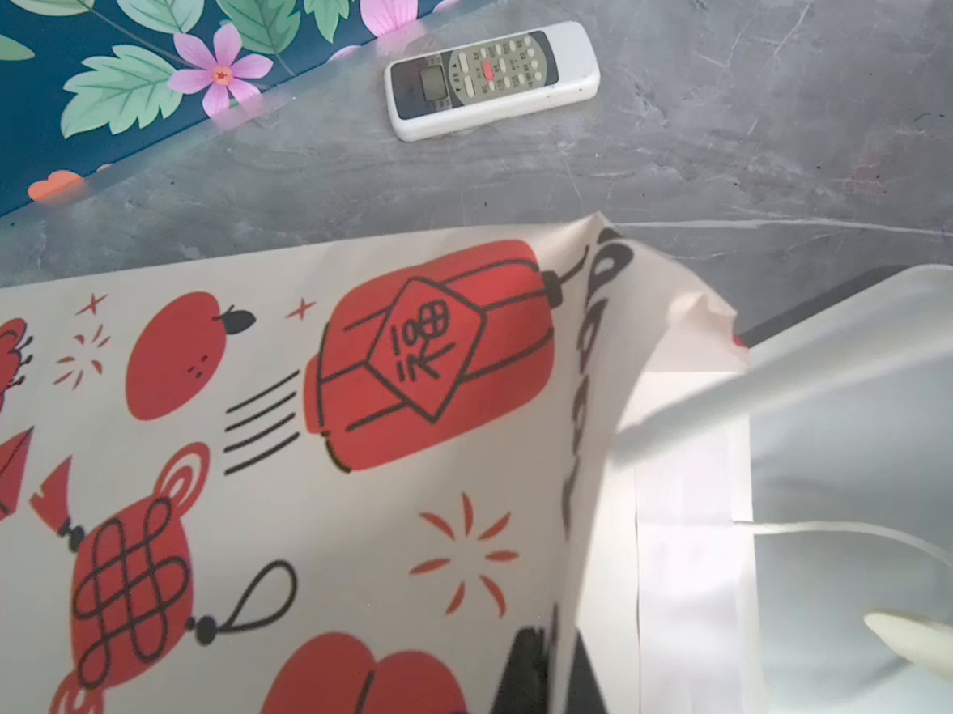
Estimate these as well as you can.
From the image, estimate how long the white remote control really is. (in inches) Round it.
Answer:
5 inches
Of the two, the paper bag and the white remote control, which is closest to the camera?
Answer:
The paper bag
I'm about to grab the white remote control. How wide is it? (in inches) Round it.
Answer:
2 inches
